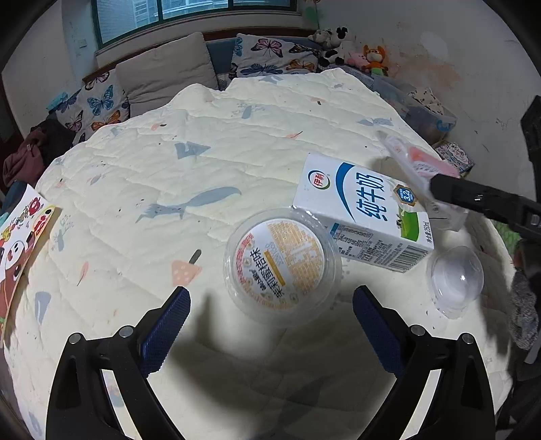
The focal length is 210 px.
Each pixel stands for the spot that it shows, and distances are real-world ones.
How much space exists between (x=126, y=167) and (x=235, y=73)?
1.251 metres

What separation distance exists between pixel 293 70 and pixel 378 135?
121.4 centimetres

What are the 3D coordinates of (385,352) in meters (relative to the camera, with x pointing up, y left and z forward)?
(-0.051, -0.049, 0.067)

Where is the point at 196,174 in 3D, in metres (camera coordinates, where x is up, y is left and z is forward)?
(0.060, 0.078, 0.207)

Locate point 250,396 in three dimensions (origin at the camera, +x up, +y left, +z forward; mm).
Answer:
(-107, 13, 103)

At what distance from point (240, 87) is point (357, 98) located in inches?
9.19

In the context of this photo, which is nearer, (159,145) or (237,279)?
(237,279)

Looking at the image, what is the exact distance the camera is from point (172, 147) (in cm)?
23.6

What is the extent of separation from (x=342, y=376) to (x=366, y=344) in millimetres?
29

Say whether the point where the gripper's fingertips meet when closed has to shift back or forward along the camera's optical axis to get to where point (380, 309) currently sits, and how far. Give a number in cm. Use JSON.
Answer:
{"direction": "back", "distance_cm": 4.8}

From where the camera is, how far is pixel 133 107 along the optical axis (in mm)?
949

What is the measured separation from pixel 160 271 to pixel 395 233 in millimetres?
176

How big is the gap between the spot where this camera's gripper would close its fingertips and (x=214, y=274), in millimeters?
45

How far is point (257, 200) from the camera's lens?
0.612ft

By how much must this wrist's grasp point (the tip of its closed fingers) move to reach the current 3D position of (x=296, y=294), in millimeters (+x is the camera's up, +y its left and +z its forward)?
(-5, -17, -7)

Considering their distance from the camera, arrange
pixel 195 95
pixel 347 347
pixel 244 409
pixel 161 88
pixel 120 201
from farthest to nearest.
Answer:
pixel 161 88, pixel 195 95, pixel 120 201, pixel 347 347, pixel 244 409

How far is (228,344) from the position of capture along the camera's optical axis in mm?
123

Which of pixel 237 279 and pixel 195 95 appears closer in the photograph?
pixel 237 279

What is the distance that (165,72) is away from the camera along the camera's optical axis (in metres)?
0.871

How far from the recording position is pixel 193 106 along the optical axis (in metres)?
0.297

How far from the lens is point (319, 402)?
0.100 metres

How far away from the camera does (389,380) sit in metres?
0.103

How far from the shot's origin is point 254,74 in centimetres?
105.0

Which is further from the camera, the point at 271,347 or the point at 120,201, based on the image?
the point at 120,201

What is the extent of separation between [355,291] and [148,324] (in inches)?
4.20

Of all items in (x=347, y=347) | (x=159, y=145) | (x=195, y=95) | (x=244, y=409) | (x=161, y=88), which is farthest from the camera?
(x=161, y=88)

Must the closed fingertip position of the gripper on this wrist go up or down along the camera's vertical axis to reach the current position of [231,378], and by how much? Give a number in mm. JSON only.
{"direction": "down", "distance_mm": 61}
